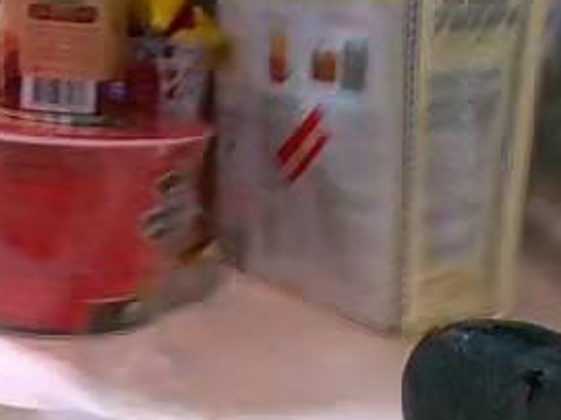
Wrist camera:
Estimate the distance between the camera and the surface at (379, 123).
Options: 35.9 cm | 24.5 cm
35.9 cm
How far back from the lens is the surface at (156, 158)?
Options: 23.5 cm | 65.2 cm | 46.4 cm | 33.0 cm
33.0 cm
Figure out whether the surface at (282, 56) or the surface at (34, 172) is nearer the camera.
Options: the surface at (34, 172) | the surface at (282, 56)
the surface at (34, 172)
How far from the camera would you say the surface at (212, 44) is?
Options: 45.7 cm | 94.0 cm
45.7 cm
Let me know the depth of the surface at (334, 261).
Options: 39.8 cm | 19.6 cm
39.8 cm
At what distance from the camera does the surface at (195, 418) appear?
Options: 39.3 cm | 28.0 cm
28.0 cm
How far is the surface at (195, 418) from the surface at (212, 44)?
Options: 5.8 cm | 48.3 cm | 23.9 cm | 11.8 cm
23.9 cm
